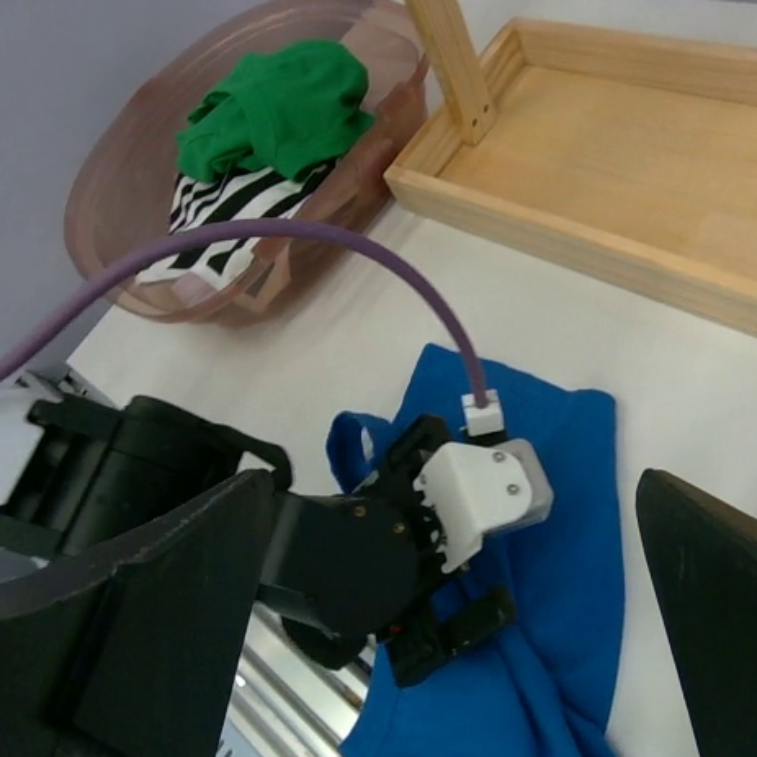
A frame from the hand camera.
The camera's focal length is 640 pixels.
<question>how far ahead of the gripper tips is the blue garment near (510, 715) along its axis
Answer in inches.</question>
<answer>about 1 inch</answer>
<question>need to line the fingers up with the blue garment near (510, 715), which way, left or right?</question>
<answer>right</answer>
